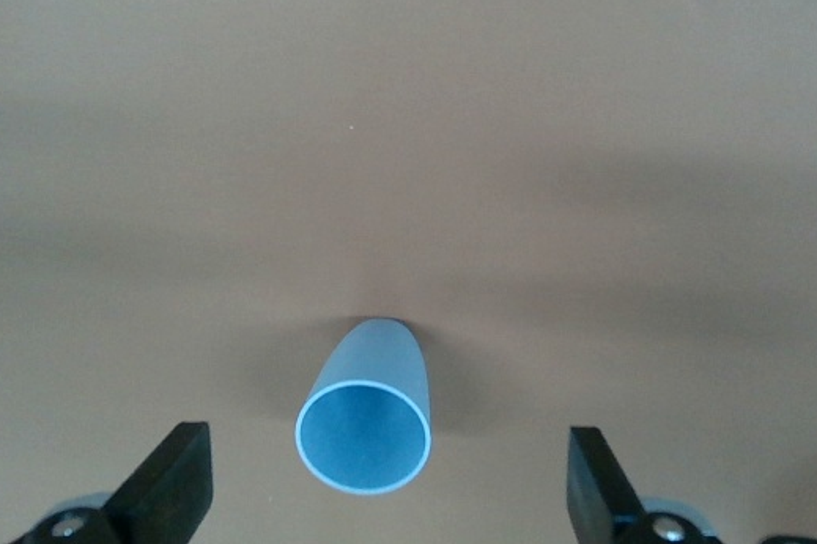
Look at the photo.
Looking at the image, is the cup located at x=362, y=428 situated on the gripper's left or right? left
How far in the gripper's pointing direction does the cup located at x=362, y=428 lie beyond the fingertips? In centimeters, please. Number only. 23.2
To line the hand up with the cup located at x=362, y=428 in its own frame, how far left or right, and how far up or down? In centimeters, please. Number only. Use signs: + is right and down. -3.5, 10.8
